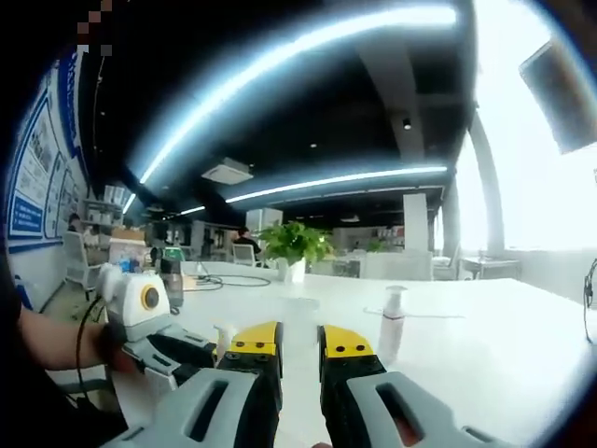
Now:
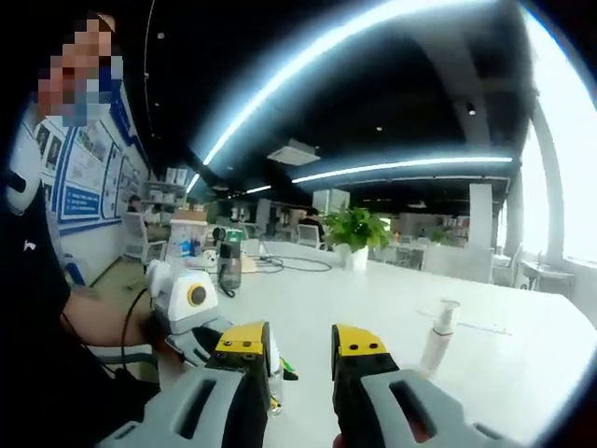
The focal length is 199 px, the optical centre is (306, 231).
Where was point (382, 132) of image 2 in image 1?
[317, 148]
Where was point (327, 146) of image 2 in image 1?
[262, 164]
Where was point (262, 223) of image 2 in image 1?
[197, 245]
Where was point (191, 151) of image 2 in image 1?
[128, 169]
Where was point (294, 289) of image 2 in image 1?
[238, 303]
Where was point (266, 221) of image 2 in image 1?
[201, 243]
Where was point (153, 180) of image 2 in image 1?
[92, 198]
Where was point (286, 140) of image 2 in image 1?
[222, 158]
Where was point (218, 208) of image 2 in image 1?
[153, 231]
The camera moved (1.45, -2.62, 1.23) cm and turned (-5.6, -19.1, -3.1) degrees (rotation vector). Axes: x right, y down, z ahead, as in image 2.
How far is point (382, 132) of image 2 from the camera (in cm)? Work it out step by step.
In image 1: (317, 148)
Lens distortion: too large to triangulate
Depth by eye ≈ 285.1 cm
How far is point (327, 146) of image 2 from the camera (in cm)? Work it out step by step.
In image 1: (262, 164)
Lens distortion: too large to triangulate
Depth by eye ≈ 366.5 cm
